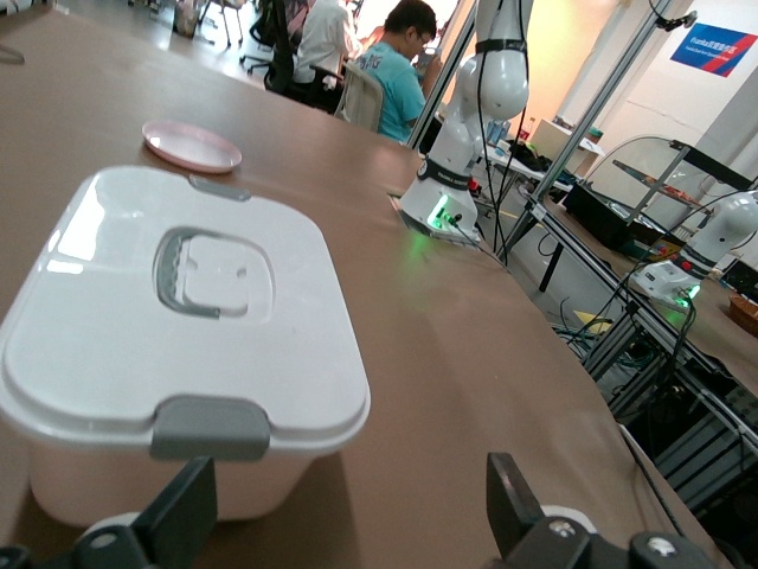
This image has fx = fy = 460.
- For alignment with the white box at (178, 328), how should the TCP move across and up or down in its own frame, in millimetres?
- The gripper should go 129 mm left and 23 mm up.
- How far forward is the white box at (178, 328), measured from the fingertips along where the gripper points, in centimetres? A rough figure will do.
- 15 cm or so.
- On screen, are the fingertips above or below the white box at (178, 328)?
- In the picture, the fingertips are below the white box at (178, 328).
